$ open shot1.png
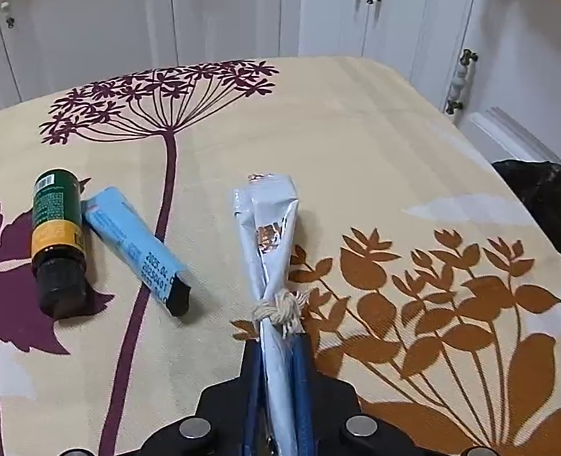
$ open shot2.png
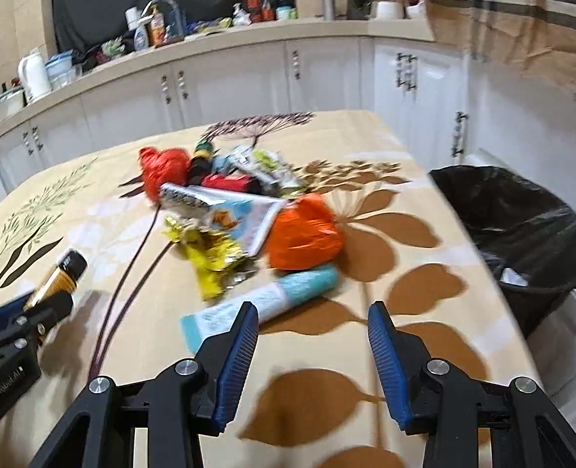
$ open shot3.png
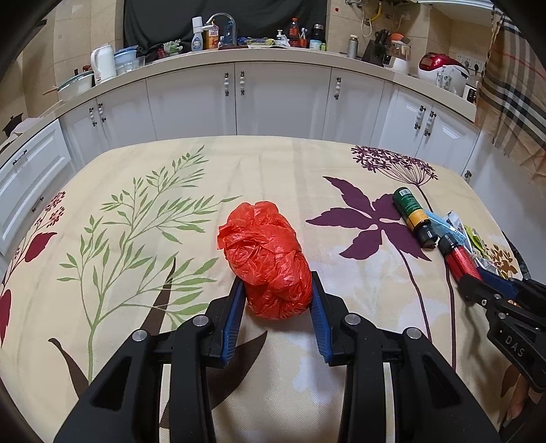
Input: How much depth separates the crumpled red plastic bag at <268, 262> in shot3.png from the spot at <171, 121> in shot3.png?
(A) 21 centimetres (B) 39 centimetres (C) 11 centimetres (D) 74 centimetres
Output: (D)
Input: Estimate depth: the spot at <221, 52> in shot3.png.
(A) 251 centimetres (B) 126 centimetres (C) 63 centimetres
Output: (C)
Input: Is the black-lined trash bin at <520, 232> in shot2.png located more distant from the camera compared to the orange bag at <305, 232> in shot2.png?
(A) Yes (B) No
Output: (A)
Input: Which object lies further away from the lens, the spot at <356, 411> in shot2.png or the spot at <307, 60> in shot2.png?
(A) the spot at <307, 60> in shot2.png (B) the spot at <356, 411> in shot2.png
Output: (A)
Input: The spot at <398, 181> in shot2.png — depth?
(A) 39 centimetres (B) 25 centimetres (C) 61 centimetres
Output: (B)
